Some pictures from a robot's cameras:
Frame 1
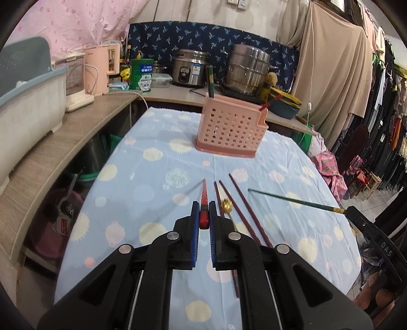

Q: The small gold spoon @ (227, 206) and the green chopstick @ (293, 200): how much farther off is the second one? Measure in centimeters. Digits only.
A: 5.7
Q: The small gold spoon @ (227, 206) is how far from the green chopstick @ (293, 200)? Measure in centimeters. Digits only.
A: 18.8
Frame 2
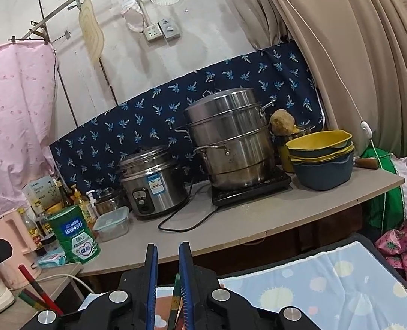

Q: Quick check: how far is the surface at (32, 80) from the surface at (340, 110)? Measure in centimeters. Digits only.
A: 156.8
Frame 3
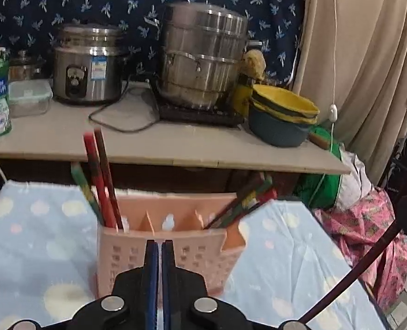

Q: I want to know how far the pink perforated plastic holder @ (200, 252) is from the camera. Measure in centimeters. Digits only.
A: 31.3
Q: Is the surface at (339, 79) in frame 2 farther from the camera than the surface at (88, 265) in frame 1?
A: Yes.
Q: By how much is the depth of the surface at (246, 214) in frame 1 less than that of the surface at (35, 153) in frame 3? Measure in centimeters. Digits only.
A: 28.3
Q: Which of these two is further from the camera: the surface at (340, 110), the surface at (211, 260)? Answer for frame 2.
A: surface at (340, 110)
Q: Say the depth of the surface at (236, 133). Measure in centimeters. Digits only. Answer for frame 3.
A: 91.0
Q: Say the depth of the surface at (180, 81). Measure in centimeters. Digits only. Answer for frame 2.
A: 105.7
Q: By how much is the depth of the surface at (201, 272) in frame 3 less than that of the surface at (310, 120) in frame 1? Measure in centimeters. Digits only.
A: 88.4
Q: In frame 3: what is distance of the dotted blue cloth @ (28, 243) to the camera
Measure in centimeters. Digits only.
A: 36.7
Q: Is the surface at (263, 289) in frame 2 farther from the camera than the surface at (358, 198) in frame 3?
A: No.
